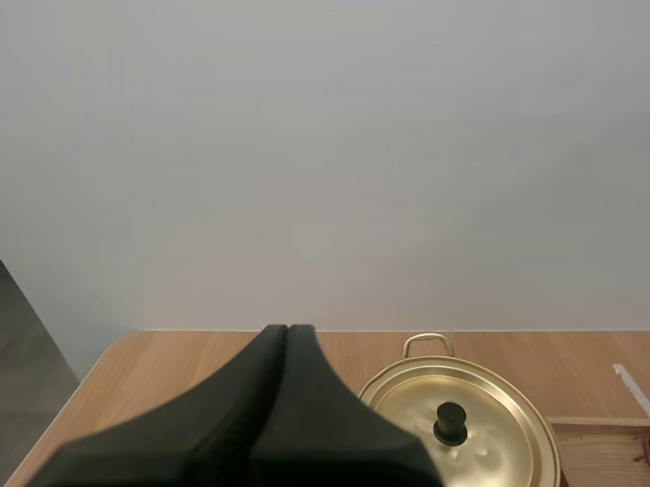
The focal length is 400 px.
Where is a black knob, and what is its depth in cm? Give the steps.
Pixel: (450, 430)
Endpoints: (449, 402), (449, 444)
Span in the image = 444 − 402 = 42 px
Physical span ≈ 3.3 cm
Depth = focal length × physical span / span in the image = 400 × 3.3 / 42 = 31.4 cm
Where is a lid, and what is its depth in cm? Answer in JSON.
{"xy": [483, 435], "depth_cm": 33.0}
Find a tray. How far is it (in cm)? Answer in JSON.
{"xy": [599, 446], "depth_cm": 38.2}
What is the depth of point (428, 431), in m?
0.33
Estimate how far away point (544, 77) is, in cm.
37.1
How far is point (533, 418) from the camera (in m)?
0.34
